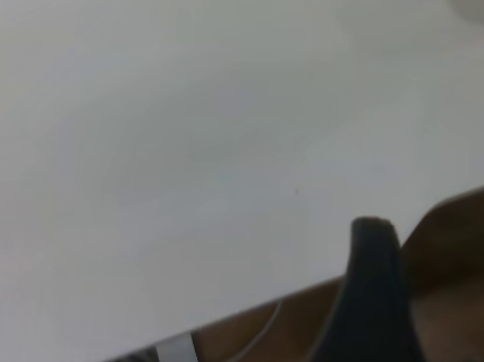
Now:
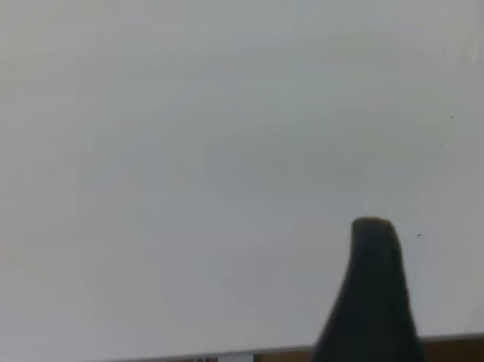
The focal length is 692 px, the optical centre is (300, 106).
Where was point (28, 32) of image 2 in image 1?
out of view
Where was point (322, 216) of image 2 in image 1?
[200, 193]
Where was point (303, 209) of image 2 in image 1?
[179, 191]
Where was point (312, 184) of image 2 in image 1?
[183, 164]
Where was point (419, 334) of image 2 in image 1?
[317, 282]
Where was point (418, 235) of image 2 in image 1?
[297, 188]
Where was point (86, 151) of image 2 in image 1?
out of view
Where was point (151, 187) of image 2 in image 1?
[14, 207]
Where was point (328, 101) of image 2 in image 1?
[181, 75]
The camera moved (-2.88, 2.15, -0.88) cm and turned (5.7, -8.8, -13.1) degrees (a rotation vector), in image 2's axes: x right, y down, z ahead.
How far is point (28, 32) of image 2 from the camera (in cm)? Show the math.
Same point in image 1: out of view, so can't triangulate
Depth by eye ≈ 58.4 cm
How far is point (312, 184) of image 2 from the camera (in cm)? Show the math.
Same point in image 1: (183, 164)
Lens distortion: small
Without the rotation = (183, 164) rotated by (-5.7, 8.8, 13.1) degrees = (271, 216)
Disparity in x = 271 - 312 = -41 px
Pixels from centre = 271 - 300 = -29 px
Depth = (focal length · move right - pixels from centre · move ahead) / disparity = (692 · (-2.88) - (-29) · (-0.88)) / (-41) = (-1992.96 - 25.52) / (-41) = -2018.48 / (-41) = 49.2 cm
